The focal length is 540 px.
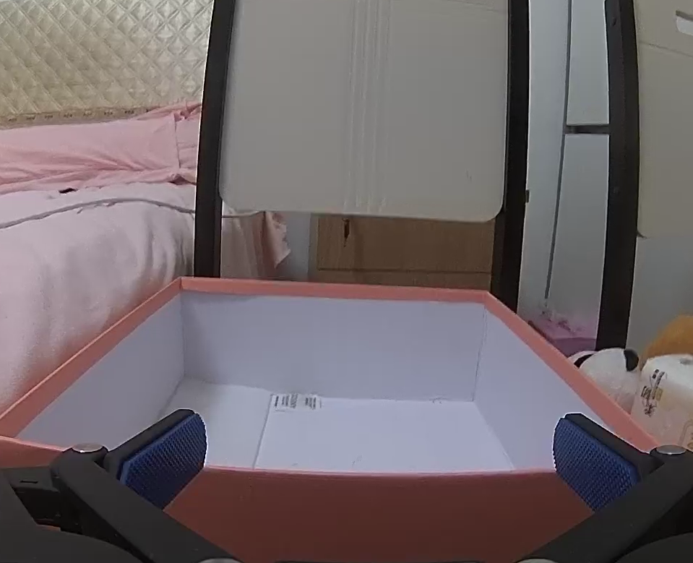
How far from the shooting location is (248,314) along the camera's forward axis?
1.678 feet

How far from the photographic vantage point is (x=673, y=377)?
29.0 centimetres

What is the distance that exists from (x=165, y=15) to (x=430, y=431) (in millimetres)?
1177

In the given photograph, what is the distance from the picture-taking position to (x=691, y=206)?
0.54 metres

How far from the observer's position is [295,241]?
3.963 ft

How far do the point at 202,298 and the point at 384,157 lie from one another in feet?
0.75

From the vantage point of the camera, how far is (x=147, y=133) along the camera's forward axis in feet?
3.07

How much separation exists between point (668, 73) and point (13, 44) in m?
1.43

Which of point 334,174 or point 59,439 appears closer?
point 59,439

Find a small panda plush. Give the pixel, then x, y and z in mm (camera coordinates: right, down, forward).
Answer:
(604, 363), at (196, 62, 377)

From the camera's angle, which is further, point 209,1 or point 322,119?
point 209,1

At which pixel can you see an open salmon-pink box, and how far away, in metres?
(355, 500), 0.191 metres

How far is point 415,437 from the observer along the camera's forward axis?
17.82 inches

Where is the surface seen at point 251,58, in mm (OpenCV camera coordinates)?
(-101, -230, 522)

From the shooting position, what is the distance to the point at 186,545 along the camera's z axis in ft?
0.22

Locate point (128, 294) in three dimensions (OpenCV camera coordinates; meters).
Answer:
(-0.169, 0.010, 0.397)

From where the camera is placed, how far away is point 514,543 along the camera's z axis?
196 millimetres

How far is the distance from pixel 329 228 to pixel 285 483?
79.0 centimetres

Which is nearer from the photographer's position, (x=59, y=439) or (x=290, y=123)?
(x=59, y=439)
